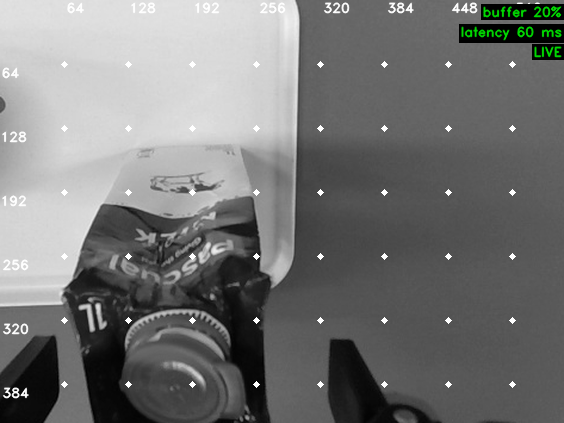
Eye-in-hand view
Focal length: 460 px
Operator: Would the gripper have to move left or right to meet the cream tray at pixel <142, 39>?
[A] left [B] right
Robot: A
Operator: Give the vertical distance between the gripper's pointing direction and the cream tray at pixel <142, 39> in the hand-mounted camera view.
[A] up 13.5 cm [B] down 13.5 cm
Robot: A
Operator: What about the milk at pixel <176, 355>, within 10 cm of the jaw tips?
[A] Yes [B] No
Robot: A
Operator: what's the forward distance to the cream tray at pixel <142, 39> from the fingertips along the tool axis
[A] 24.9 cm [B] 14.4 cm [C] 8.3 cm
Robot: B
